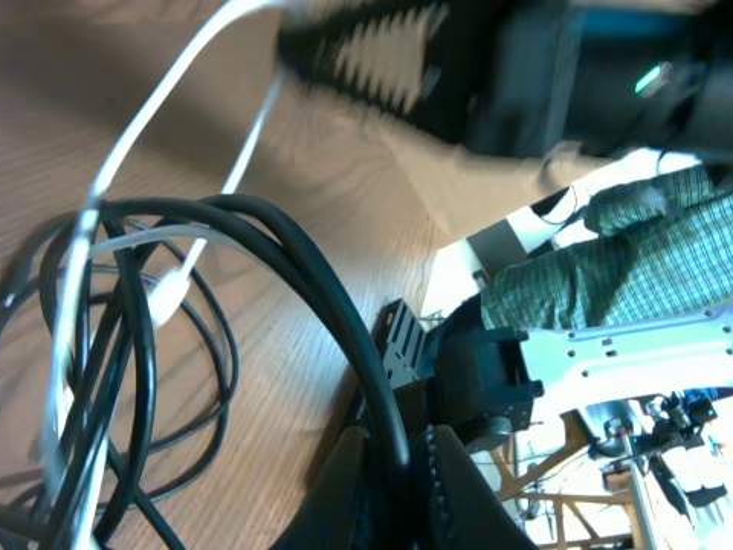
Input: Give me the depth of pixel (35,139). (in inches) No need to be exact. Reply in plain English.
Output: In this image, the depth of pixel (35,139) is roughly 13 in.
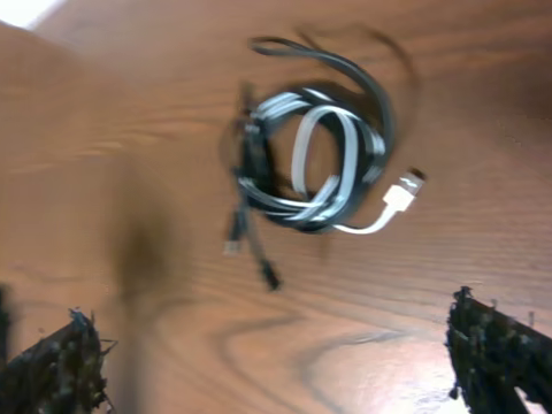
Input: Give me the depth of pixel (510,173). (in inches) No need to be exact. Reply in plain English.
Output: In this image, the depth of pixel (510,173) is roughly 9 in.
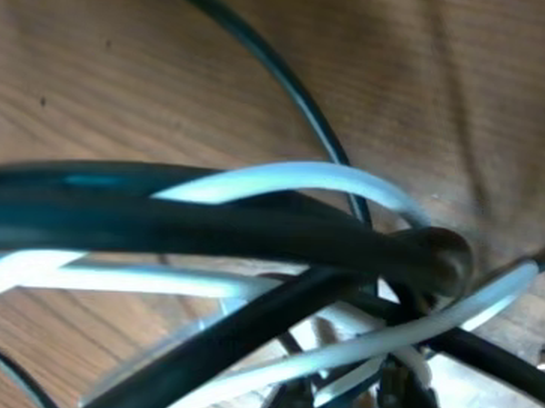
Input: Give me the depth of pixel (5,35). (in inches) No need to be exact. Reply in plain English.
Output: In this image, the depth of pixel (5,35) is roughly 11 in.
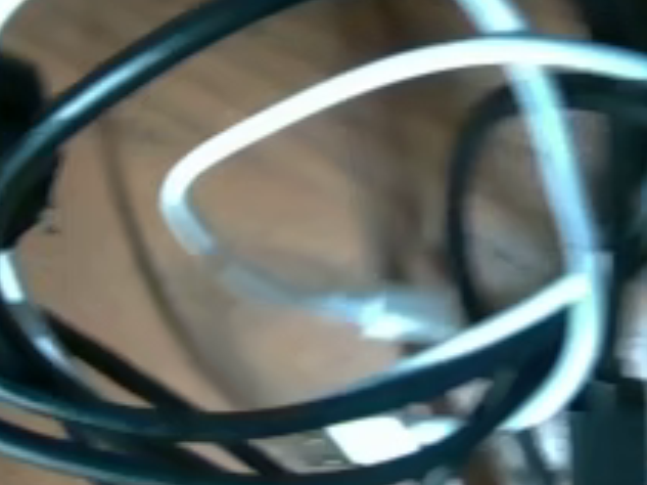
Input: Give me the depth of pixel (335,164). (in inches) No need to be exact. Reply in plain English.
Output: In this image, the depth of pixel (335,164) is roughly 9 in.
